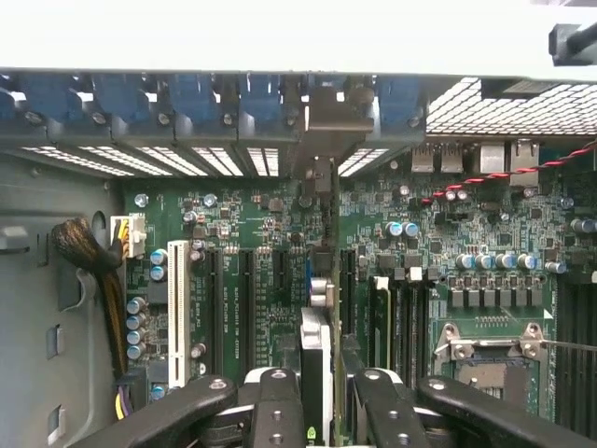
Please verify whether the lens is less than 10cm from the motherboard at (270,225).
1. No
2. Yes
1
Tell me whether the spot at pixel (258,104) is closer to the camera than the spot at pixel (374,335).
1. No
2. Yes
2
Check which of the spot at pixel (29,113) and the spot at pixel (409,236) is farther from the camera.
1. the spot at pixel (409,236)
2. the spot at pixel (29,113)
1
The spot at pixel (178,315) is how far from the motherboard at (270,225)?
1. 7.6cm
2. 4.4cm
3. 13.1cm
1
Say how far the spot at pixel (374,335) is from the spot at pixel (258,104).
1. 16.9cm
2. 27.8cm
1
